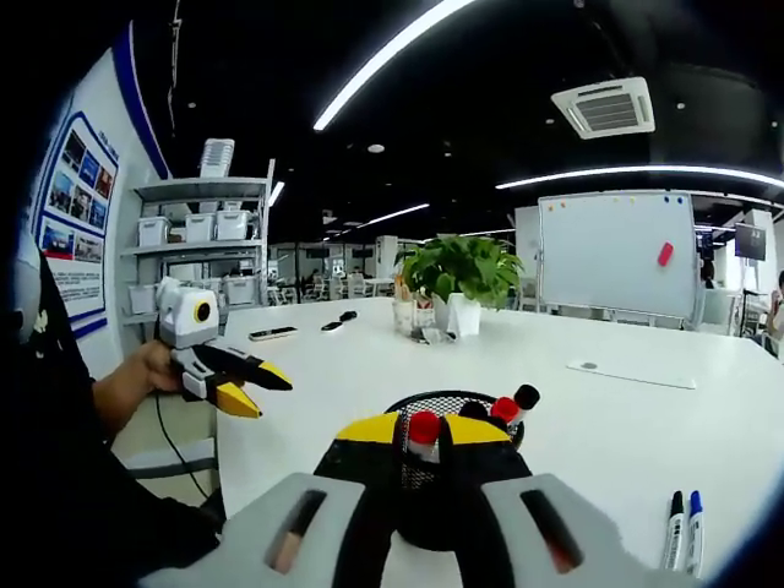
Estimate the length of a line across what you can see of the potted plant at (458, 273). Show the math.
Physical size: about 26.6 cm
Edge pixels: (426, 242), (493, 307)
Size in the image = sqrt((493 - 426)^2 + (307 - 242)^2) = 93 px
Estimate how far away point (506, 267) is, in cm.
68.4
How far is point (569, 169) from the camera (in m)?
3.06
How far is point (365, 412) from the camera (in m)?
0.33
